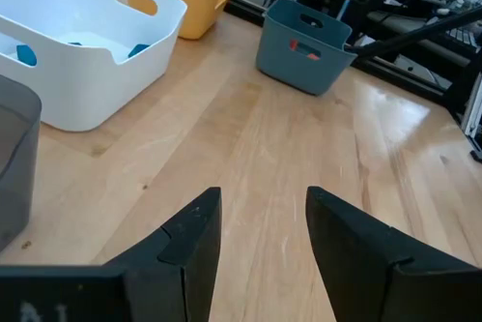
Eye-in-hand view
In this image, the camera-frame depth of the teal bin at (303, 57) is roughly 0.44 meters.
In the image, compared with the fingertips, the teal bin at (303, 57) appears higher.
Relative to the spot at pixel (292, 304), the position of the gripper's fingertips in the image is higher.
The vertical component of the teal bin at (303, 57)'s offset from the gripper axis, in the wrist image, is 0.03 meters up.
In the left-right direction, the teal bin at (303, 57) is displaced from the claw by 0.09 meters to the right.
